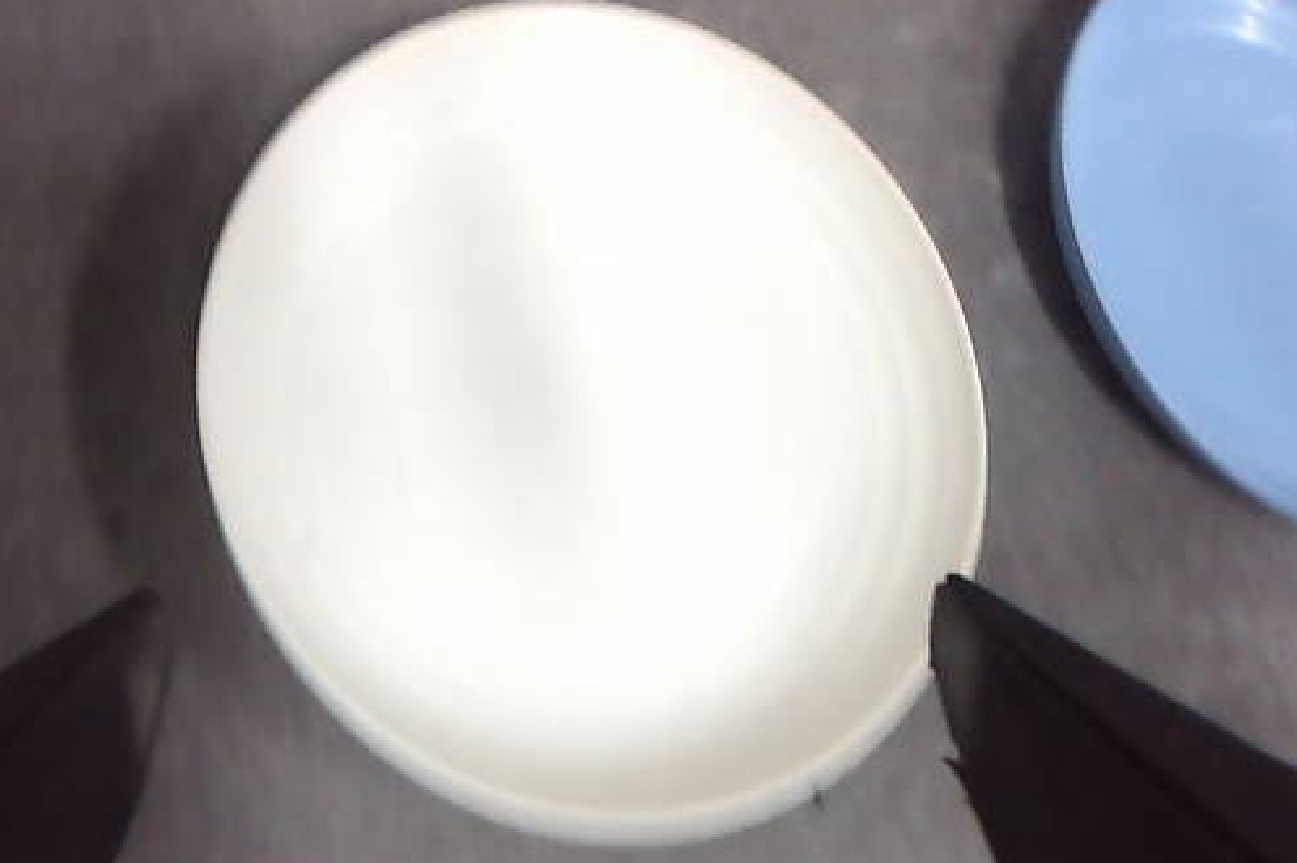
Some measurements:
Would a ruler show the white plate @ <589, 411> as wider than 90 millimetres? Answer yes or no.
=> Yes.
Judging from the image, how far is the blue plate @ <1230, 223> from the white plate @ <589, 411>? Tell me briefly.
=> Best guess: 236 millimetres.
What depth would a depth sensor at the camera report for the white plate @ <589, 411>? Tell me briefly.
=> 312 millimetres.
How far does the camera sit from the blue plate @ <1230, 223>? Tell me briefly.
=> 394 millimetres from the camera.
